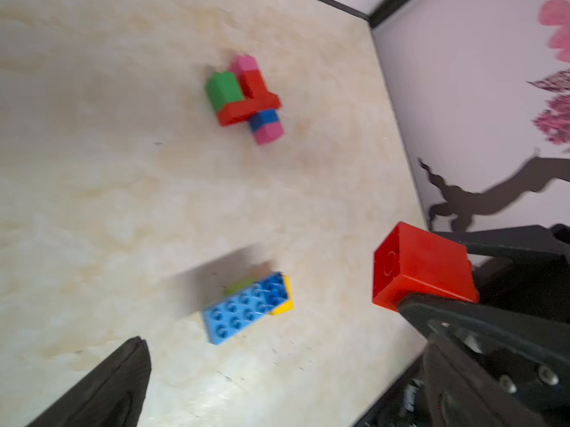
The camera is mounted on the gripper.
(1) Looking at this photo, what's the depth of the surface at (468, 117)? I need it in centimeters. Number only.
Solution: 65.6
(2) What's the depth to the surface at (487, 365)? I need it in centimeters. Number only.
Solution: 16.2
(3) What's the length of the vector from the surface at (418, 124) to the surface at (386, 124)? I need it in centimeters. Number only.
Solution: 14.0
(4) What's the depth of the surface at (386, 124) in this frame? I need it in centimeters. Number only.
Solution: 66.0
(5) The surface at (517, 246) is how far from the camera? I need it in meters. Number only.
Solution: 0.157
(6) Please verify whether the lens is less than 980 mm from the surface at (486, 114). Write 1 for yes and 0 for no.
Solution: 1
